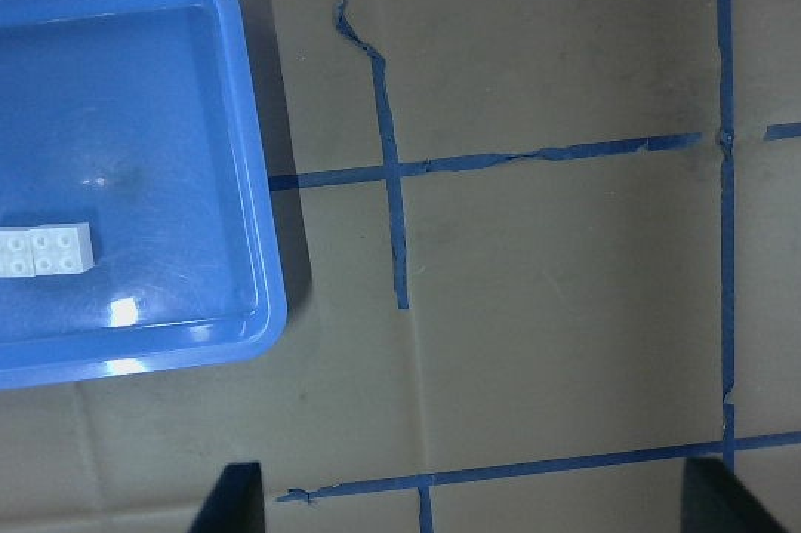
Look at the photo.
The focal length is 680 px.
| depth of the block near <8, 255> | 0.461 metres |
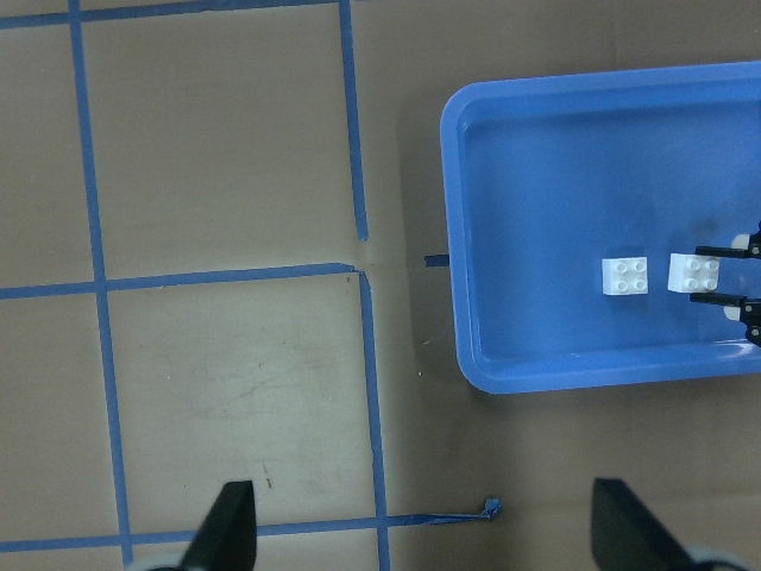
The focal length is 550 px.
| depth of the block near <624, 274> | 0.481 metres |
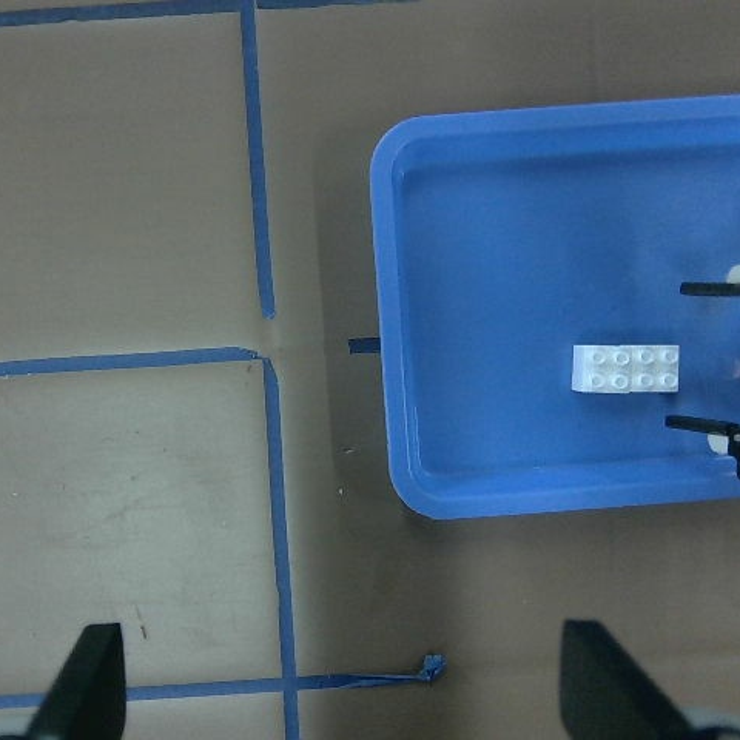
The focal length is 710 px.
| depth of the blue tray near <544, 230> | 0.496 metres |
